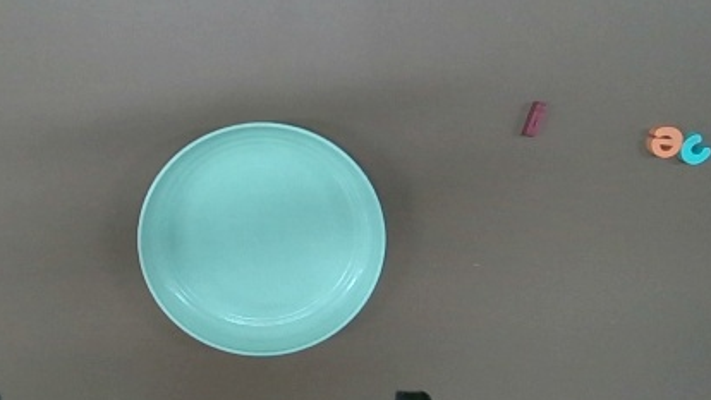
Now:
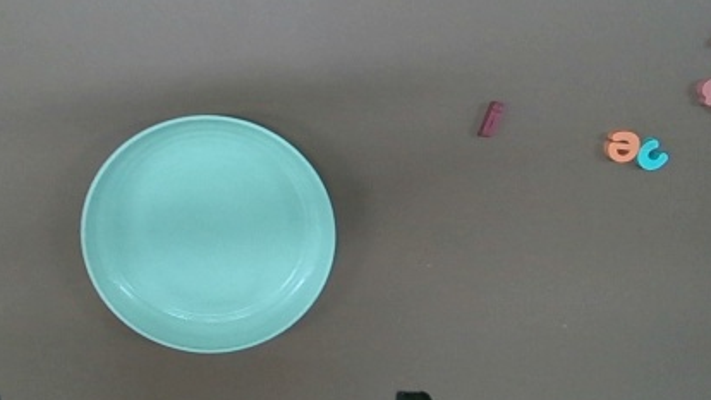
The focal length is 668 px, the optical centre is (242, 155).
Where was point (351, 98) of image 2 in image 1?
[396, 102]
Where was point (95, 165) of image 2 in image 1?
[149, 175]
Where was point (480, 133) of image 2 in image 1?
[523, 133]
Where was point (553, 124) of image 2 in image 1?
[596, 122]
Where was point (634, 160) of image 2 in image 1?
[677, 155]
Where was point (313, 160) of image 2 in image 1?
[361, 164]
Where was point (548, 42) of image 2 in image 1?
[588, 41]
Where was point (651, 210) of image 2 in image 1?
[696, 204]
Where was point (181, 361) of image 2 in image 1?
[235, 365]
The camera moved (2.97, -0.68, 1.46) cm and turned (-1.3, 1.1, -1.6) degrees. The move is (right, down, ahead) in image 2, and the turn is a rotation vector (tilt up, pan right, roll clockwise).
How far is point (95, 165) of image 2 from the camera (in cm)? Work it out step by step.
In image 1: (149, 175)
Lens distortion: small
Corrected for the turn = (149, 175) rotated by (1.3, -1.1, 1.6) degrees = (136, 157)
Shift in x = 136 - 95 = 41 px
Pixels from centre = 136 - 242 = -106 px
Depth = (focal length * move right - pixels from centre * move ahead) / shift = (668 * 2.97 - (-106) * 1.46) / 41 = (1983.96 - (-154.76)) / 41 = 2138.72 / 41 = 52.2 cm
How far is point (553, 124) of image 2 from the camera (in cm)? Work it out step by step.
In image 1: (596, 122)
Lens distortion: small
Corrected for the turn = (596, 122) rotated by (1.3, -1.1, 1.6) degrees = (581, 117)
Shift in x = 581 - 553 = 28 px
Pixels from centre = 581 - 242 = 339 px
Depth = (focal length * move right - pixels from centre * move ahead) / shift = (668 * 2.97 - 339 * 1.46) / 28 = (1983.96 - 494.94) / 28 = 1489.02 / 28 = 53.2 cm
